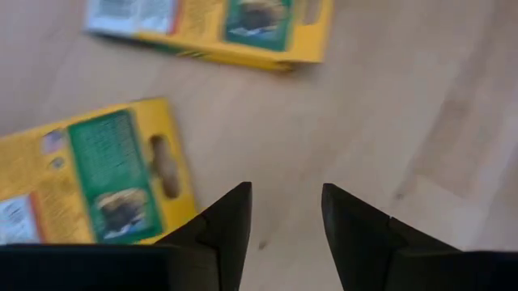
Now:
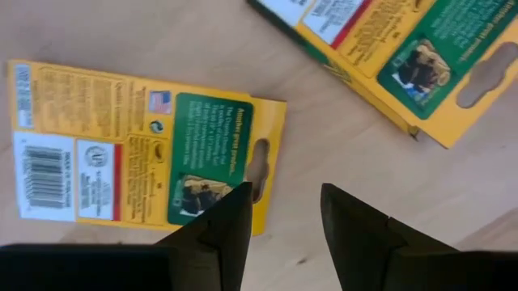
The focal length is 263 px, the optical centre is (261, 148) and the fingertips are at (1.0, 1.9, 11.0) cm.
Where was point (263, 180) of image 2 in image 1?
[175, 173]
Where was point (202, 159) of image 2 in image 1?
[107, 174]
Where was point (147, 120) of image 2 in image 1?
[48, 161]
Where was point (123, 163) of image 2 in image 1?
[40, 209]
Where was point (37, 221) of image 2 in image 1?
out of view
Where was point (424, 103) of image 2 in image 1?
[280, 38]
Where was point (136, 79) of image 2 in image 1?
[27, 132]
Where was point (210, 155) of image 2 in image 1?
[112, 167]
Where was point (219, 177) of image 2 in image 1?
[129, 184]
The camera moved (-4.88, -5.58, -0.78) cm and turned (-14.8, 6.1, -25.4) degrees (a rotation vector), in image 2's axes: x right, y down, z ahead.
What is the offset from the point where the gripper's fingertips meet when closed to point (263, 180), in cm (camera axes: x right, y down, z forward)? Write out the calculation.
In image 1: (175, 173)
Lens distortion: small
With the camera's turn undone = (175, 173) rotated by (14.8, -6.1, 25.4) degrees = (153, 57)
Disparity in y = 57 − 180 = -123 px
Pixels from centre = 57 − 148 = -91 px
Depth = (focal length × move down − pixels from centre × move ahead) ÷ disparity = (263 × (-5.58) − (-91) × (-0.78)) ÷ (-123) = (-1467.54 − 70.98) ÷ (-123) = -1538.52 ÷ (-123) = 12.5 cm
Right of the camera = (x − centre x) × depth ÷ focal length = (263 − 261) × 12.5 ÷ 263 = 0.1 cm
Down from the camera = (y − centre y) × depth ÷ focal length = (180 − 148) × 12.5 ÷ 263 = 1.5 cm
Offset = (right, down, depth) − fingertips = (0.1, 1.5, 12.5) − (1.0, 1.9, 11.0) = (-0.9, -0.4, 1.5) cm
Between the fingers? no
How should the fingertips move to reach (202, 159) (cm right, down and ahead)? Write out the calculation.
In image 1: (107, 174)
Lens distortion: small
With the camera's turn undone = (107, 174) rotated by (14.8, -6.1, 25.4) degrees = (80, 23)
Disparity in y = 23 − 159 = -136 px
Pixels from centre = 23 − 148 = -125 px
Depth = (focal length × move down − pixels from centre × move ahead) ÷ disparity = (263 × (-5.58) − (-125) × (-0.78)) ÷ (-136) = (-1467.54 − 97.5) ÷ (-136) = -1565.04 ÷ (-136) = 11.5 cm
Right of the camera = (x − centre x) × depth ÷ focal length = (202 − 261) × 11.5 ÷ 263 = -2.6 cm
Down from the camera = (y − centre y) × depth ÷ focal length = (159 − 148) × 11.5 ÷ 263 = 0.5 cm
Offset = (right, down, depth) − fingertips = (-2.6, 0.5, 11.5) − (1.0, 1.9, 11.0) = (-3.6, -1.4, 0.5) cm
Between the fingers? maybe
